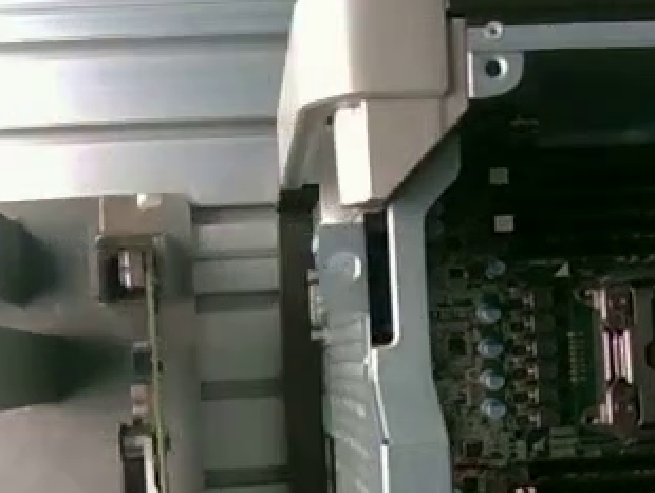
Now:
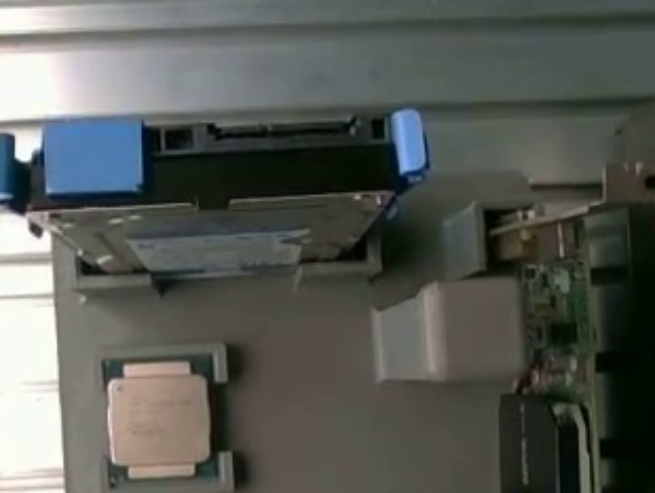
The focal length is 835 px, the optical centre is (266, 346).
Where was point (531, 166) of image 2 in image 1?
[196, 187]
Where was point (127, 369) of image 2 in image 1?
out of view
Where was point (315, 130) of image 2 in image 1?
out of view
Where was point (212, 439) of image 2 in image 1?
out of view
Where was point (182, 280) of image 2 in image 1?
out of view
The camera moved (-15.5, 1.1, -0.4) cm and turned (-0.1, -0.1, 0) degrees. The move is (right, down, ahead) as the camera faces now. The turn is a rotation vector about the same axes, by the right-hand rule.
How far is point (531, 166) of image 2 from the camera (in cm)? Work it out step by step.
In image 1: (196, 187)
Lens distortion: small
Without the rotation = (196, 187) rotated by (0.1, 0.1, 0) degrees = (197, 186)
Disparity in x = 197 − 531 = -334 px
Pixels from centre = 197 − 266 = -69 px
Depth = (focal length × move right − pixels from centre × move ahead) / disparity = (835 × (-15.5) − (-69) × (-0.4)) / (-334) = (-12942.5 − 27.6) / (-334) = -12970.1 / (-334) = 38.8 cm
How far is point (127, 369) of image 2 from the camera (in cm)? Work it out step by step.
In image 1: out of view, so can't triangulate
Depth ≈ 35.8 cm
